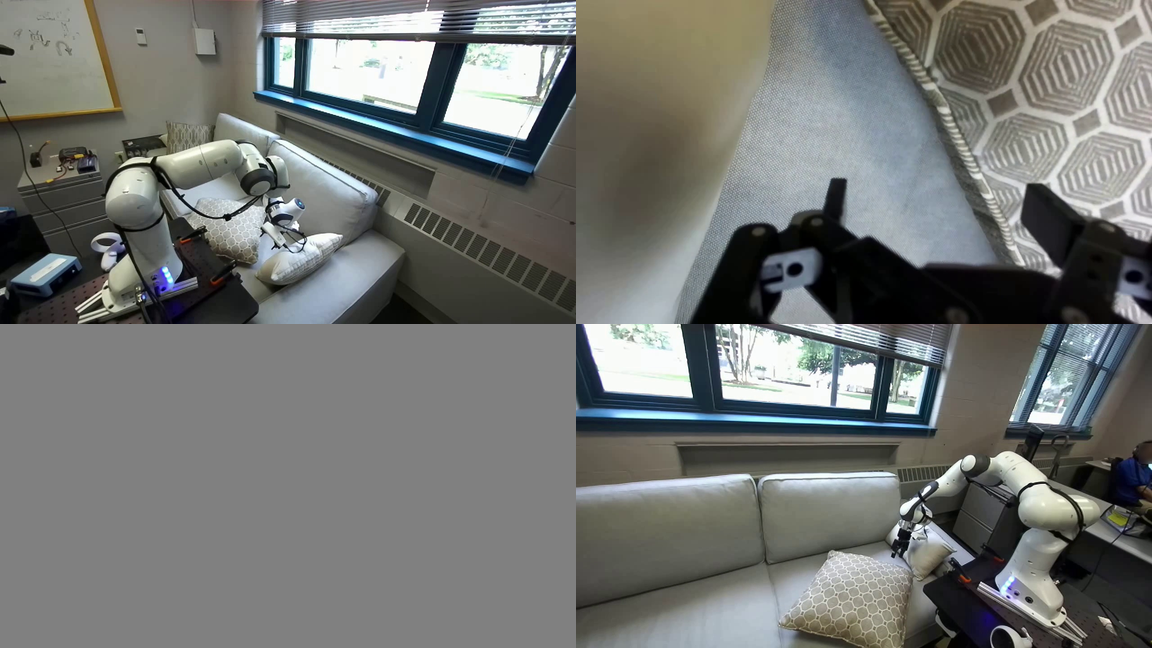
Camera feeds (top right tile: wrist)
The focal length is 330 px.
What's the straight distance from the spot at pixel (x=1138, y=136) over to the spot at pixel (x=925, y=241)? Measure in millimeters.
About 164 millimeters.
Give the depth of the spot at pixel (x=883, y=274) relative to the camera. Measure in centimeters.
The spot at pixel (x=883, y=274) sits about 8.4 centimeters away.
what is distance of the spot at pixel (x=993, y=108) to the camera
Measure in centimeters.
I'd say 18.8 centimeters.
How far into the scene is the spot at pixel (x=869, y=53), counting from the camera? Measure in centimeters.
23.4 centimeters.
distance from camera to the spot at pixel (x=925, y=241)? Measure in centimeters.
Estimated at 28.4 centimeters.
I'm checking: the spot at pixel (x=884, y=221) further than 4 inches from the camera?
Yes.
